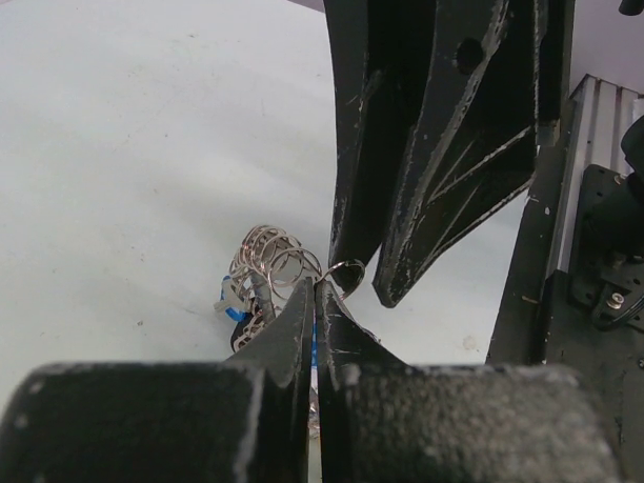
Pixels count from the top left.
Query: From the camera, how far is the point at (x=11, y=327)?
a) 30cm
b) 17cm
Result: a
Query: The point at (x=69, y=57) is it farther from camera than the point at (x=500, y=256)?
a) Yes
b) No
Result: a
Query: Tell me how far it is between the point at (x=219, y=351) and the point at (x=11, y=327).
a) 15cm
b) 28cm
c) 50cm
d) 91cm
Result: a
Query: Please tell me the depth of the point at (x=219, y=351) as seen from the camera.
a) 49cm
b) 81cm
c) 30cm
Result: c
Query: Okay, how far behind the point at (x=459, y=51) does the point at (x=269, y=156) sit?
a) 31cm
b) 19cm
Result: a
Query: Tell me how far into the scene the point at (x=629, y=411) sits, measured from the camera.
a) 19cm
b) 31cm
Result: b
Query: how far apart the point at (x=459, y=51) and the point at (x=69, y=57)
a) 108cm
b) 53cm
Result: b
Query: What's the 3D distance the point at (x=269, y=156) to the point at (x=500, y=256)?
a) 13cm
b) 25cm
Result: b
